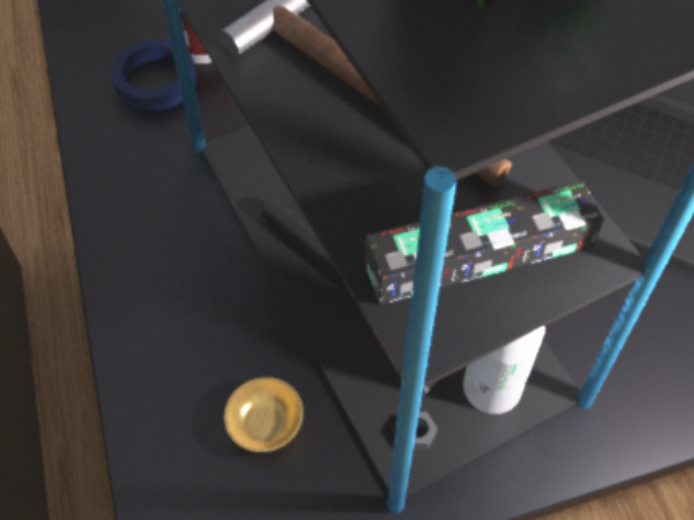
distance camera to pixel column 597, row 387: 91.2 cm
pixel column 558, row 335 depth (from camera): 100.1 cm
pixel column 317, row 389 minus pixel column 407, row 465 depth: 17.3 cm
